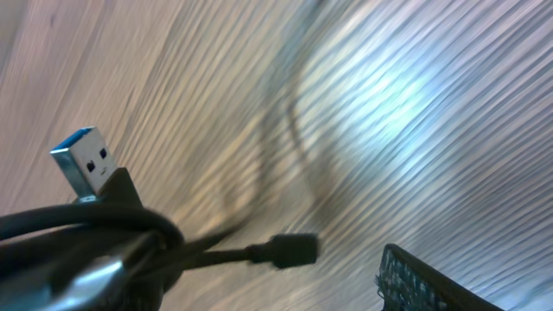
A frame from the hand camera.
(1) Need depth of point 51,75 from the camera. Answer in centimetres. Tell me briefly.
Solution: Approximately 34.7 cm.
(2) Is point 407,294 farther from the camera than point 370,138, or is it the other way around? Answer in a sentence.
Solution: Point 370,138, it's more distant.
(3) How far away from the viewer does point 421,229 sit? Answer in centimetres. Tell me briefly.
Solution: Looks like 15.1 cm.
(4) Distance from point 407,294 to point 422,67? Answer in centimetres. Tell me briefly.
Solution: Roughly 11.9 cm.
